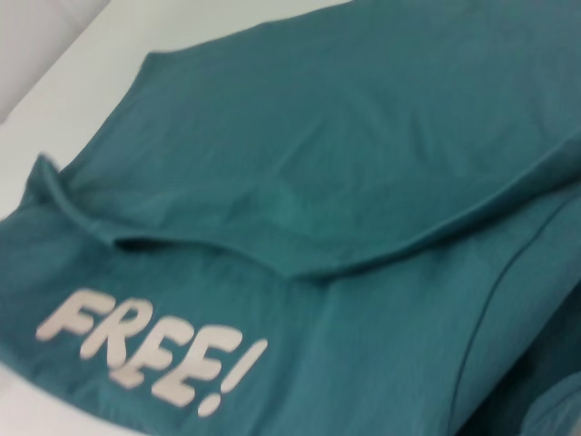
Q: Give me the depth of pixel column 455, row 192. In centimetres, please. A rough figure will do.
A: 32 cm
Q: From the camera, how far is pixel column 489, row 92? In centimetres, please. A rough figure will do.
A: 36 cm
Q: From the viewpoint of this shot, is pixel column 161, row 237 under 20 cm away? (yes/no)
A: no
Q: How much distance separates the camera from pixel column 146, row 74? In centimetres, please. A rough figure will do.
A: 66 cm
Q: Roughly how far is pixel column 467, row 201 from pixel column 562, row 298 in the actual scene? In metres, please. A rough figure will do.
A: 0.08 m
